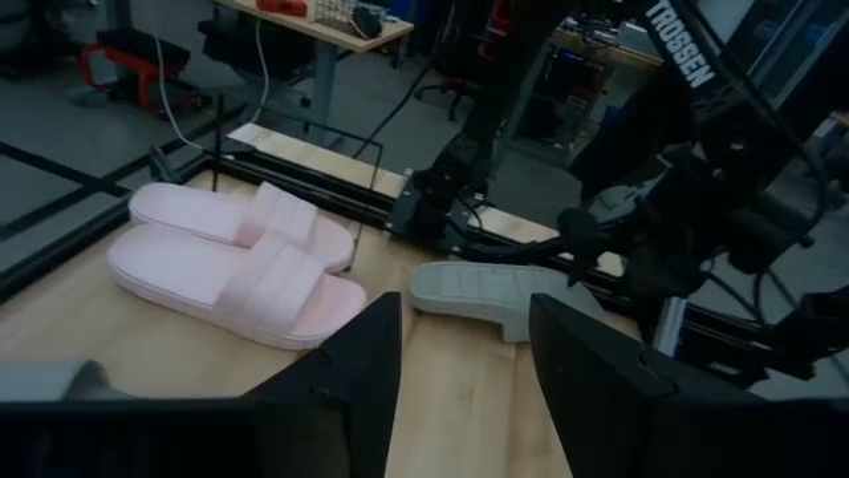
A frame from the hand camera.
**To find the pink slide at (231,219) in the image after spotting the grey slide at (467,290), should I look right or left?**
left

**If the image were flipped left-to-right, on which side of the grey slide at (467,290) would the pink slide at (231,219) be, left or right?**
right

